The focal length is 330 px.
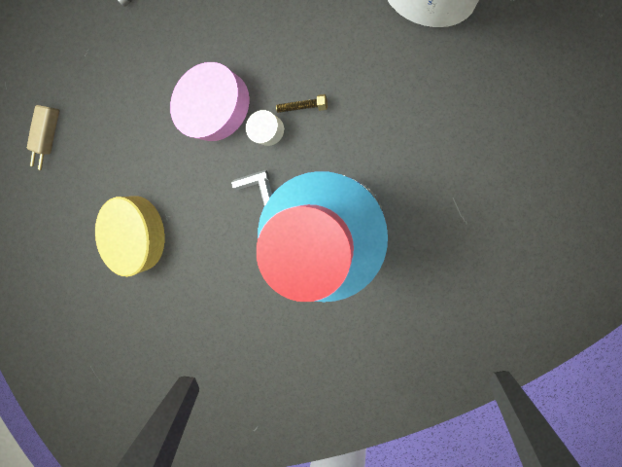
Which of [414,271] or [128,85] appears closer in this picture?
[414,271]

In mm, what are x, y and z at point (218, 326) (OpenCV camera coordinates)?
(-72, 71, 239)

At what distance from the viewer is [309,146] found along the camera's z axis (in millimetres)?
207

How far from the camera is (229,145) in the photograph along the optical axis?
0.714 ft

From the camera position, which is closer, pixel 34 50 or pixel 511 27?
pixel 511 27

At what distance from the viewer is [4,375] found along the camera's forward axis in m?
0.359

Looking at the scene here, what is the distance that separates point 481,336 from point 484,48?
20.1cm

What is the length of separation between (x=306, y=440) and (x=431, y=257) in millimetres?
185

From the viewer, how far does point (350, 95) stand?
19.7 centimetres

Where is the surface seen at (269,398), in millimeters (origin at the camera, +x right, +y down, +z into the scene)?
(-35, 132, 240)

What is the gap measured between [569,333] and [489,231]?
0.111 meters

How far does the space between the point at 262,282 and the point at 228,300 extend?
3.2cm

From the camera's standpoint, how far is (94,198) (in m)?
0.250

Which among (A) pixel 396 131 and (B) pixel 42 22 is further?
(B) pixel 42 22

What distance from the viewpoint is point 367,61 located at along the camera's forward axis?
192 mm

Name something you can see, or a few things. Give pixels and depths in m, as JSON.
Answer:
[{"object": "cylinder", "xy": [209, 102], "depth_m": 0.196}, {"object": "cap", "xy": [264, 127], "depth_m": 0.196}, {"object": "bolt", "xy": [304, 104], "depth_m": 0.197}, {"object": "hex key", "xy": [254, 180], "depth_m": 0.211}, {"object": "bottle", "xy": [318, 241], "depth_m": 0.099}, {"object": "charger", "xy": [42, 132], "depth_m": 0.237}]

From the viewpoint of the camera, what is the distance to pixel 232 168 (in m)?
0.219

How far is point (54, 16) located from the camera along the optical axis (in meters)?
0.242
